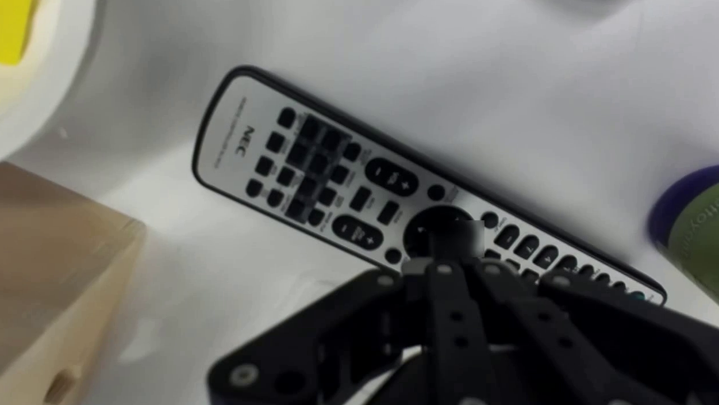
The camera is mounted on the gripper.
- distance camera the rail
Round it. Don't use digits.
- not in this picture
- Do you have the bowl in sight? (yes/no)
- yes
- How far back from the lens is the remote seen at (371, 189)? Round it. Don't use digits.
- seventeen centimetres
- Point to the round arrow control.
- (419, 228)
